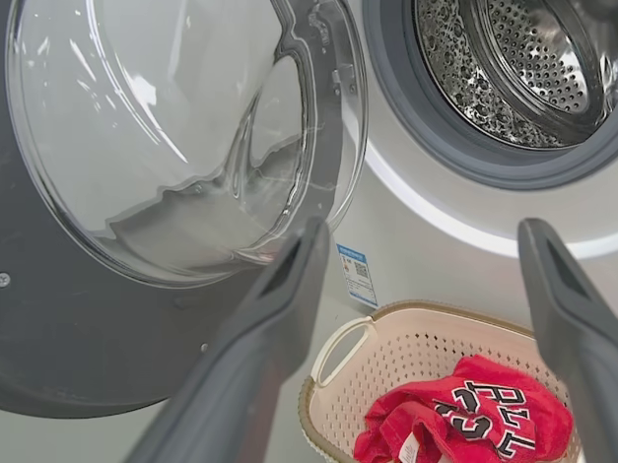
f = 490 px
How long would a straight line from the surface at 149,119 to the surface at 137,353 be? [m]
About 0.167 meters.
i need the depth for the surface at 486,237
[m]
Looks like 0.562 meters.
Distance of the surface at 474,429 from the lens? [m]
0.508 meters or so.
